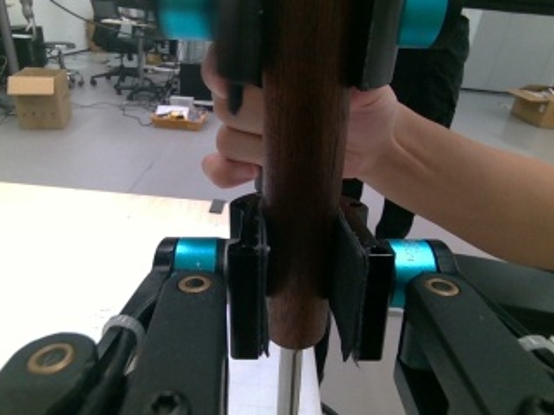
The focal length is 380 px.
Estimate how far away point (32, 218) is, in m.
0.513
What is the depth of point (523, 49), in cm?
369.9
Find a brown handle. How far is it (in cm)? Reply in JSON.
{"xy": [307, 92], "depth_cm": 7.1}
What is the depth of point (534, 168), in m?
0.292
